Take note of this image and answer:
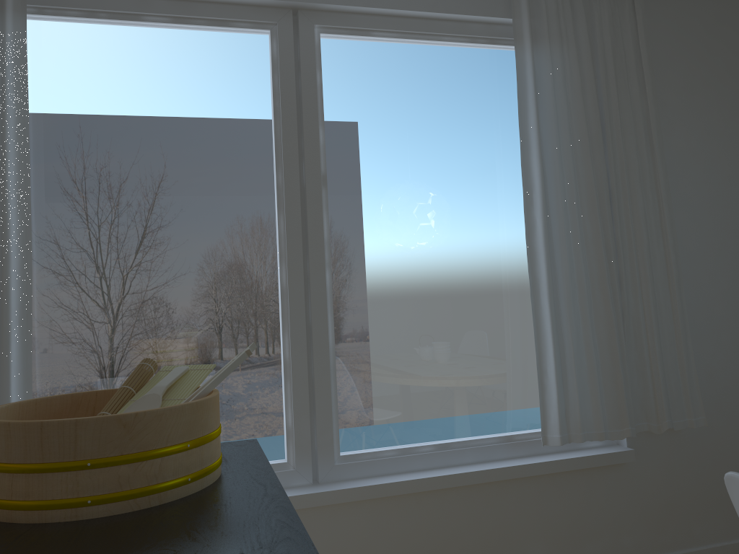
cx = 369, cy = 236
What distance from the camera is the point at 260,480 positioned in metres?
1.03

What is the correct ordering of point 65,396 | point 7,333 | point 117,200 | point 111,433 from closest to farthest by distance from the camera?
point 111,433, point 65,396, point 7,333, point 117,200

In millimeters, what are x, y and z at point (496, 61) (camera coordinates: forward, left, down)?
(2929, -581, -803)

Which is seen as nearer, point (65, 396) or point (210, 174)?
point (65, 396)

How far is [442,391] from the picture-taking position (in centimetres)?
268

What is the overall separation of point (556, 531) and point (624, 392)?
2.10ft

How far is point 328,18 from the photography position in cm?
270

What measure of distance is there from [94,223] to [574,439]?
207 centimetres

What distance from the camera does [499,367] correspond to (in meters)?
2.76

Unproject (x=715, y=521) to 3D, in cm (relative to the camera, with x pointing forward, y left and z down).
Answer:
(285, -155, 128)

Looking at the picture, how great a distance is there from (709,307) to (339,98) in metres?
1.96

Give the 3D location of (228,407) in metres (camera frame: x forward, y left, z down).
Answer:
(2.44, 0.54, 0.65)

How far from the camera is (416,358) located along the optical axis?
266 centimetres

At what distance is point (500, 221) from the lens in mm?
2840

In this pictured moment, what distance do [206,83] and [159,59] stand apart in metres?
0.20

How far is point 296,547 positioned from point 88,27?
7.57ft

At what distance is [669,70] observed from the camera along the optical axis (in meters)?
3.08

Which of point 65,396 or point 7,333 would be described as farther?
point 7,333

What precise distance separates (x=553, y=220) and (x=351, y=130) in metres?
0.95

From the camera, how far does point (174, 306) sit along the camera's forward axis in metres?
2.43

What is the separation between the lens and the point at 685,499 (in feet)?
9.28

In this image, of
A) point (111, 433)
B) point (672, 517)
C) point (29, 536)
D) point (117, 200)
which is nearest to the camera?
point (29, 536)

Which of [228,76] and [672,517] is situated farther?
[672,517]
